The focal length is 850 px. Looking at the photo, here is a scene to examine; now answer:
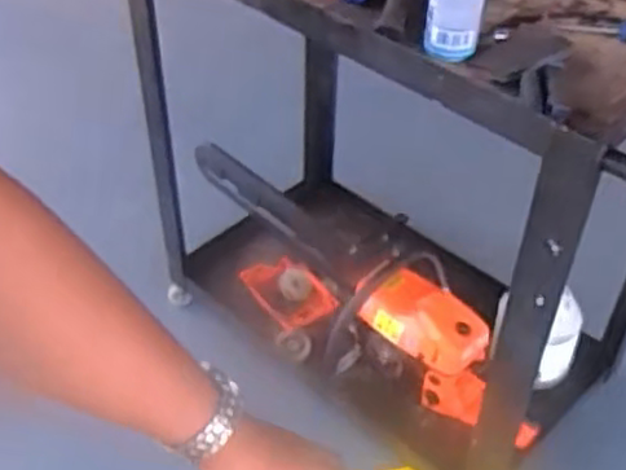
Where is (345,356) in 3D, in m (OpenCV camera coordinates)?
(0.063, 0.235, 1.632)

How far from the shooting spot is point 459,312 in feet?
4.94

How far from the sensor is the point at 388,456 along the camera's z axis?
5.069 feet

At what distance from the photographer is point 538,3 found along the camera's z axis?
117.9 cm

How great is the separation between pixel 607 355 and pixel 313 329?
576mm

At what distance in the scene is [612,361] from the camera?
1.70m

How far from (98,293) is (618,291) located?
1.35 meters

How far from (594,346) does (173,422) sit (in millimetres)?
1280

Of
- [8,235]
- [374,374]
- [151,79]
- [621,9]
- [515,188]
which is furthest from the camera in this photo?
[515,188]

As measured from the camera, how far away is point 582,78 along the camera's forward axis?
1.04 meters

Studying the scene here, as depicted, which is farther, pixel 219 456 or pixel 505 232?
pixel 505 232

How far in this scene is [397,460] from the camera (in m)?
1.54

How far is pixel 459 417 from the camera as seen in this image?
5.057 ft

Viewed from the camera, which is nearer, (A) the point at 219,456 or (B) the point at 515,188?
(A) the point at 219,456

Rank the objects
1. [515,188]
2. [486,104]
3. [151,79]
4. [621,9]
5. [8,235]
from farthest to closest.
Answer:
[515,188] → [151,79] → [621,9] → [486,104] → [8,235]

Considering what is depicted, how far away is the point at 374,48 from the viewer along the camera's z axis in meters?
1.03

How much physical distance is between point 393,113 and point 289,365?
62.0cm

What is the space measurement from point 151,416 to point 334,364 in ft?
3.65

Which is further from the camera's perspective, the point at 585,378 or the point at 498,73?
the point at 585,378

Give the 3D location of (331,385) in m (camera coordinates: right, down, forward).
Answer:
(0.036, 0.291, 1.634)

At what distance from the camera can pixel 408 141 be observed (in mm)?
1940

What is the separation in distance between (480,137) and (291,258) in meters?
0.48

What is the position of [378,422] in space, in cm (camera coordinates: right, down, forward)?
(12.2, 35.2, 157.9)
